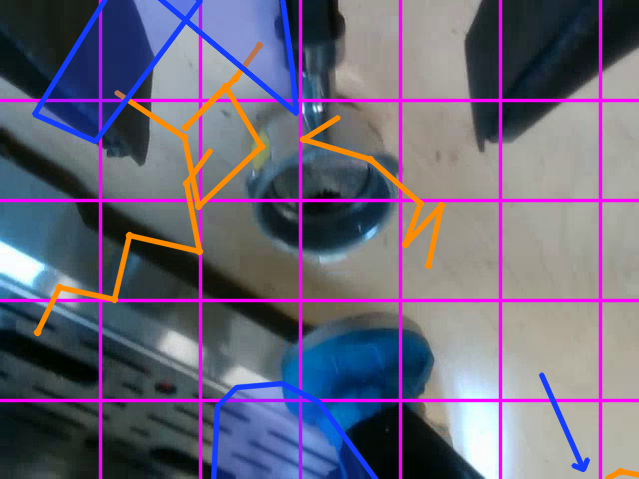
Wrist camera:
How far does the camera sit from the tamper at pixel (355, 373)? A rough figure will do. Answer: 0.18 meters.
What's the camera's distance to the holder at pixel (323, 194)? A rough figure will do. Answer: 0.27 meters.
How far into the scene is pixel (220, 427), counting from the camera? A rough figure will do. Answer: 0.33 meters.
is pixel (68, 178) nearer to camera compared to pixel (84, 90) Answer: No.
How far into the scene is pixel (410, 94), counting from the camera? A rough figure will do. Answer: 0.26 meters.
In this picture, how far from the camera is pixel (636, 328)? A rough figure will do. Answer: 0.36 meters.
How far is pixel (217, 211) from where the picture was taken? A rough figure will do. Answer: 0.30 meters.
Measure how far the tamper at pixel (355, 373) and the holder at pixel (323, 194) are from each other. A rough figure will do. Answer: 0.11 meters.
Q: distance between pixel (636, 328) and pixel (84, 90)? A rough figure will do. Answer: 0.36 meters.
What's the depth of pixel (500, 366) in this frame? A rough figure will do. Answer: 0.39 meters.
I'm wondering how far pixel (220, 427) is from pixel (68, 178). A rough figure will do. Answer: 0.15 meters.
